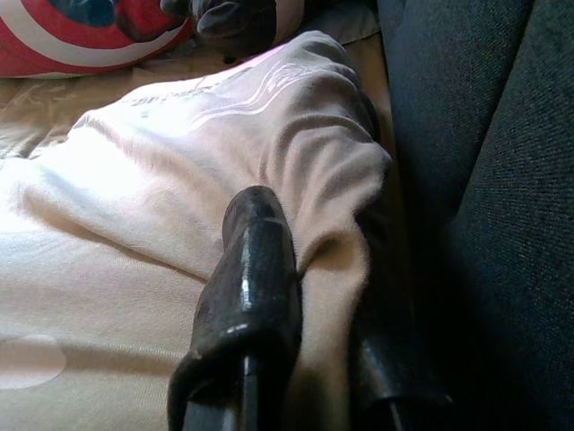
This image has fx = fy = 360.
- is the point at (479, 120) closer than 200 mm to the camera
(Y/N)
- Y.
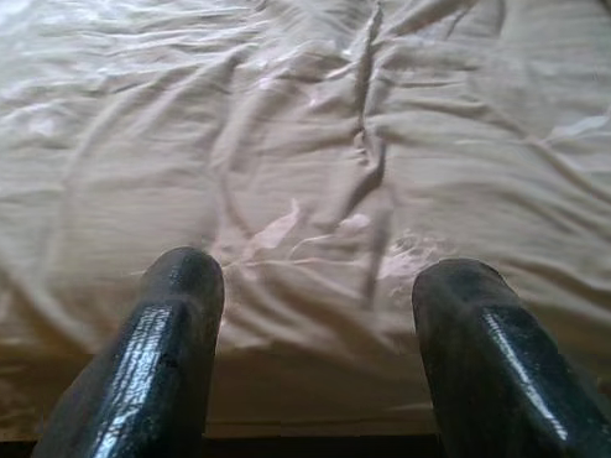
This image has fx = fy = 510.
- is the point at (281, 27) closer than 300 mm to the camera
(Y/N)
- N.
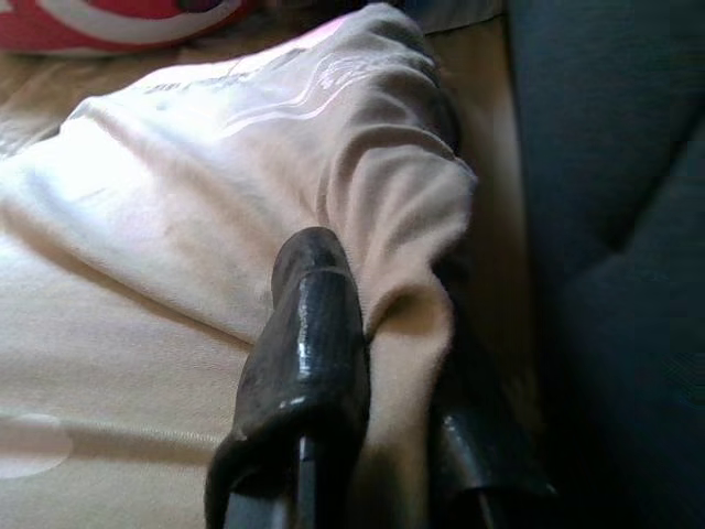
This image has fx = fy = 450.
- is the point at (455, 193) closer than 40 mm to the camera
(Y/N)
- N.
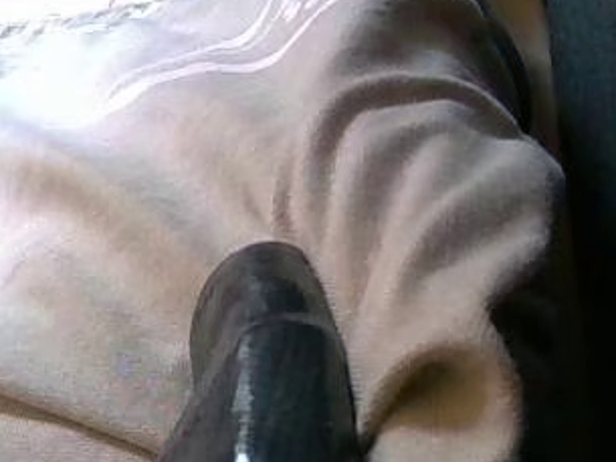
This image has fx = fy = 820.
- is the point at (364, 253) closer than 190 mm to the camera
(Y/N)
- Y.
